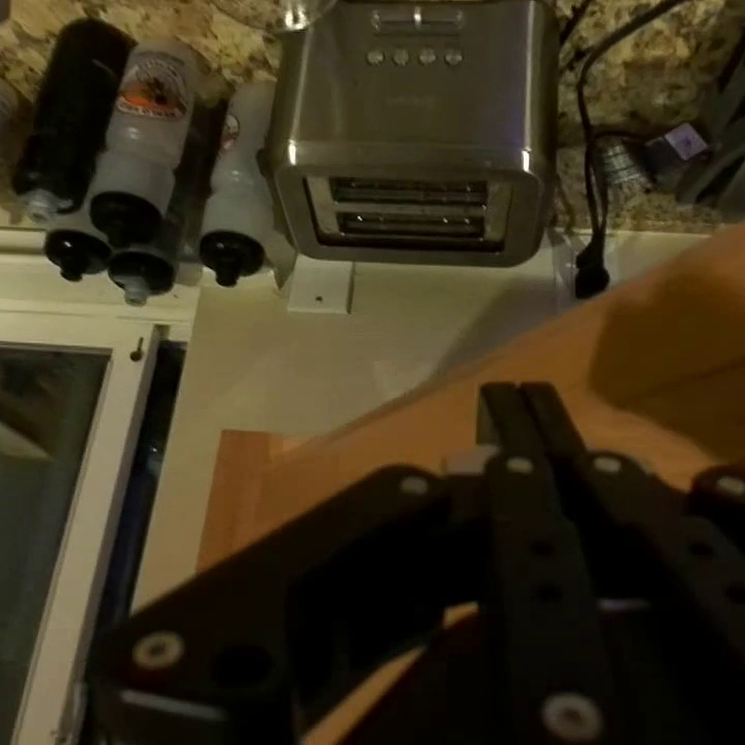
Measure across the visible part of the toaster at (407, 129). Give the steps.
True span: about 25.4 cm
Endpoints: (270, 126), (554, 134)
Span in the image = sqrt((554 - 270)^2 + (134 - 126)^2) = 284 px
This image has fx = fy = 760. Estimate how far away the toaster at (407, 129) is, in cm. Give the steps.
Distance from the camera = focal length * true span / span in the image = 760 * 25.4 / 284 = 68.0 cm
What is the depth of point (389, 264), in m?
0.880
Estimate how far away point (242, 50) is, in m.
0.814
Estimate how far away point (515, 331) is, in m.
0.838
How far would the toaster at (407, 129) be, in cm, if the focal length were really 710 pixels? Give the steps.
Distance from the camera = focal length * true span / span in the image = 710 * 25.4 / 284 = 63.5 cm
